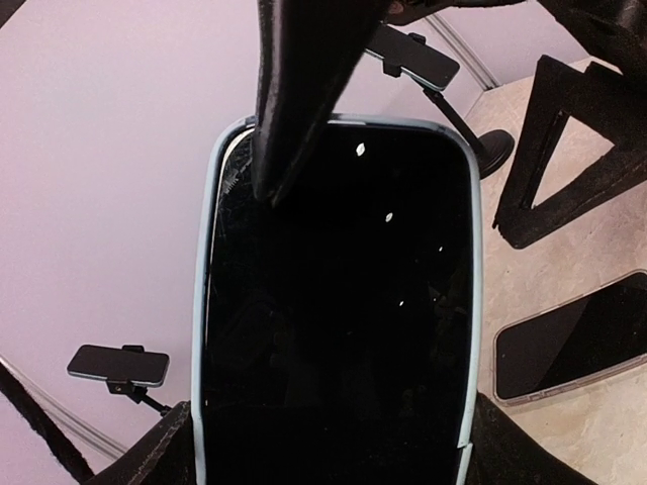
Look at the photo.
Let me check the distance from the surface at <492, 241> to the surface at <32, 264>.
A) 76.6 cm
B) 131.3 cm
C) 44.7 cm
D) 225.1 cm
A
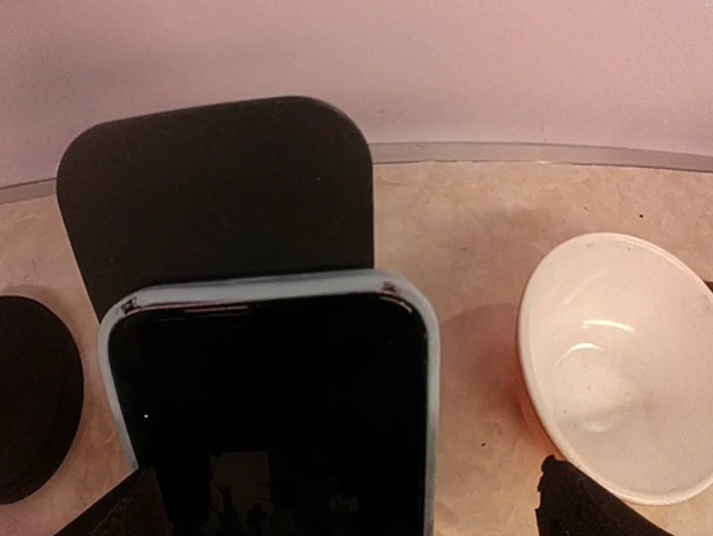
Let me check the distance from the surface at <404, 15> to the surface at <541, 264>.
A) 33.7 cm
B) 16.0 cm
B
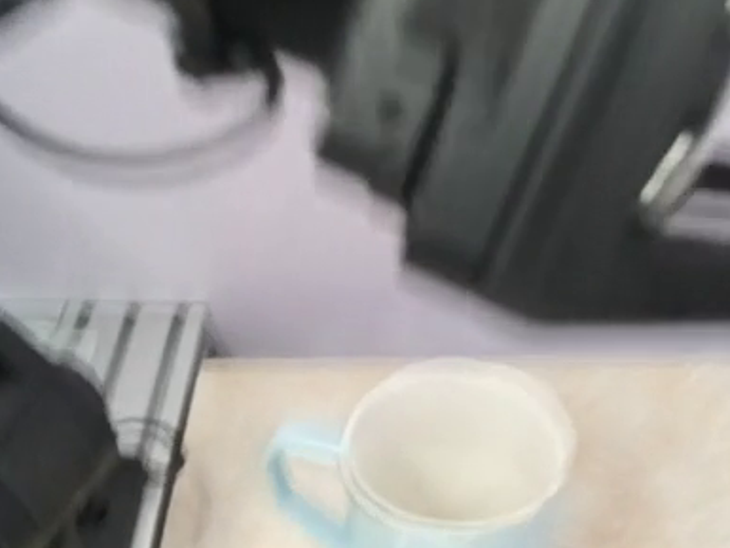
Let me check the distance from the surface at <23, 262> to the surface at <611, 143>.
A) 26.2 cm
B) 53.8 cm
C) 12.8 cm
B
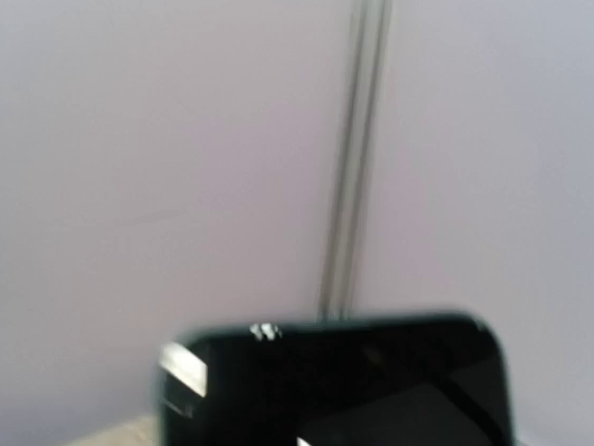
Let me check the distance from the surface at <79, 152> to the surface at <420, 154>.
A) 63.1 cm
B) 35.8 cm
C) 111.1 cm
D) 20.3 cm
B
